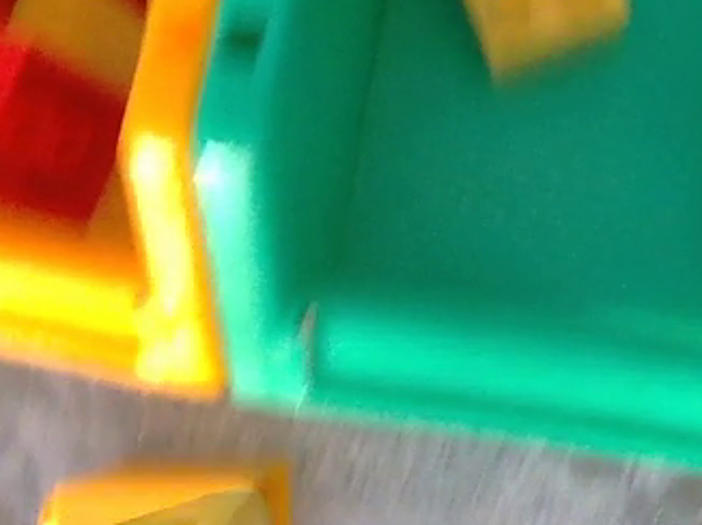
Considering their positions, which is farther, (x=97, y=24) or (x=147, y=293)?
(x=97, y=24)

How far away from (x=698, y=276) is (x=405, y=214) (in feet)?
0.22

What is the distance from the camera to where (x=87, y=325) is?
168mm

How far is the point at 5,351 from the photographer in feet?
0.70

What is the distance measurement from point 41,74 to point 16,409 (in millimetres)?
83

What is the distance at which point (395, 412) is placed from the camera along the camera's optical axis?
158 millimetres

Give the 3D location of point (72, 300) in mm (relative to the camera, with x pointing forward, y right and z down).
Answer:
(164, -50, 7)

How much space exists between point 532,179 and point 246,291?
0.08 m

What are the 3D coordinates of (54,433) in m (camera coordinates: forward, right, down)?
(0.209, -0.067, 0.039)

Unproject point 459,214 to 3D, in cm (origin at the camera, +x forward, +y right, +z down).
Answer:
(19.1, 2.5, -1.1)

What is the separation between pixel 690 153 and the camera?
18.4 cm

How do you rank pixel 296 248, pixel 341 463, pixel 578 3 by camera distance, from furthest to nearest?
pixel 341 463 → pixel 578 3 → pixel 296 248

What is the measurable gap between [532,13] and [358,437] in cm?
10.3

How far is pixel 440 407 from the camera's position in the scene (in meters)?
0.15

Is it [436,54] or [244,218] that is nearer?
[244,218]

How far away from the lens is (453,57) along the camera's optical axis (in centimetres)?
19.4

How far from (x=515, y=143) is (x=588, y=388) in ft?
0.22

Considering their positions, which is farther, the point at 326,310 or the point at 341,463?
the point at 341,463

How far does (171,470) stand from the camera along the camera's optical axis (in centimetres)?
20.4

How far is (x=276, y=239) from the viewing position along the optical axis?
138 mm

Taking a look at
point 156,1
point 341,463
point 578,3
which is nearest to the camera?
point 156,1

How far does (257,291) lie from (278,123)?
0.097 ft

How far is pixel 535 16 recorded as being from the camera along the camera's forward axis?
0.18 metres
